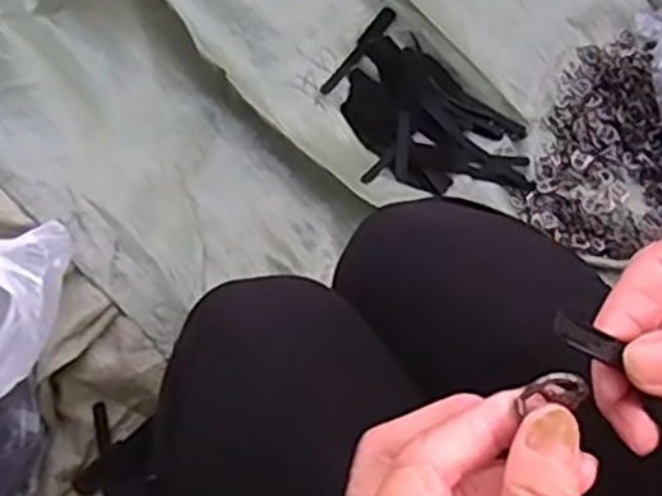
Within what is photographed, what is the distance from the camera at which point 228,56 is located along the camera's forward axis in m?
0.851

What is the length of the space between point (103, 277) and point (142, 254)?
0.038m

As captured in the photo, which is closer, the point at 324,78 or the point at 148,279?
the point at 148,279

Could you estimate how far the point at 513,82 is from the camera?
0.824 metres

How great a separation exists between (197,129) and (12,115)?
170 millimetres

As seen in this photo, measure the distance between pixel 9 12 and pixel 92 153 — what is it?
0.191 meters

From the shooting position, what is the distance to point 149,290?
73.6 centimetres

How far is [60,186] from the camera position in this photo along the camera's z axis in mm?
764

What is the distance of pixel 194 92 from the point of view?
0.833 meters

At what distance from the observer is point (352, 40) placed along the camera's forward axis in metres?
0.842

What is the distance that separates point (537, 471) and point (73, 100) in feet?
2.303

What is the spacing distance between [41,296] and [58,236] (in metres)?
0.040

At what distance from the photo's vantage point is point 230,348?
1.362 ft

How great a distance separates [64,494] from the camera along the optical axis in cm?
73.5

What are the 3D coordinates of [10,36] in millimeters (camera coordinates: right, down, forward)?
(-313, -211, 832)

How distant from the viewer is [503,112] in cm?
80.8

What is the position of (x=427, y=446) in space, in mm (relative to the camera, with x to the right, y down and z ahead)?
(29, 58, 234)

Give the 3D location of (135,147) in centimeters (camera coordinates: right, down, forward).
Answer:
(-18.5, -9.8, 79.9)

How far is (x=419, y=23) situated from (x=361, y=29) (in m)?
0.061
